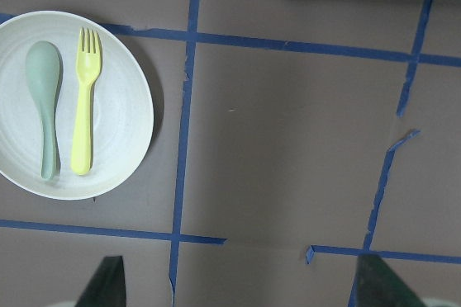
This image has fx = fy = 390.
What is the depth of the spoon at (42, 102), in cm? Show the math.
Real size ≈ 15.2 cm
Edges: (42, 41), (42, 178)
Size in pixels = 178 - 41 = 137 px
Distance from the camera = focal length · real size / size in pixels = 390 · 15.2 / 137 = 43.3 cm
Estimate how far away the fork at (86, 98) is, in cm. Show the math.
Real size ≈ 15.8 cm
Edges: (82, 174), (90, 29)
Size in pixels = √((90 - 82)² + (174 - 29)²) = 145 px
Distance from the camera = focal length · real size / size in pixels = 390 · 15.8 / 145 = 42.5 cm
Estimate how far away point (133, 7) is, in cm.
40.0
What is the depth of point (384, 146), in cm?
44.4
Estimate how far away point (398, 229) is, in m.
0.477
